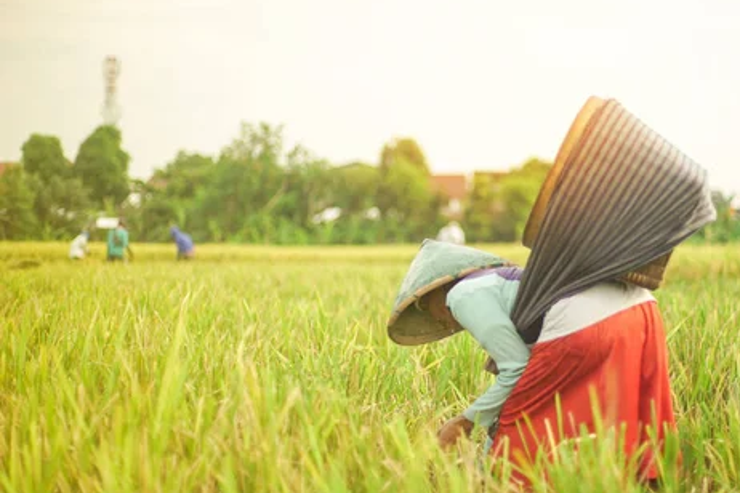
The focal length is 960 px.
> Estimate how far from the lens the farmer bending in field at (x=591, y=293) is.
The depth is 9.8 feet.
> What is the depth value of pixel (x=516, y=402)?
The camera is 9.9 feet from pixel (x=516, y=402).
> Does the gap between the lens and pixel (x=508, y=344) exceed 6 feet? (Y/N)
Y
